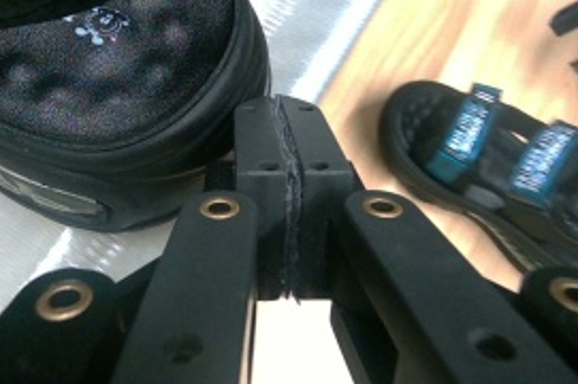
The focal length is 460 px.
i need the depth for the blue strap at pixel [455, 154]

roughly 0.279 m

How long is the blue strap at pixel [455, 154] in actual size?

roughly 0.069 m

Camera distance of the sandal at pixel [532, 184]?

roughly 0.256 m

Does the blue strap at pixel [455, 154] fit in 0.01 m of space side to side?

no

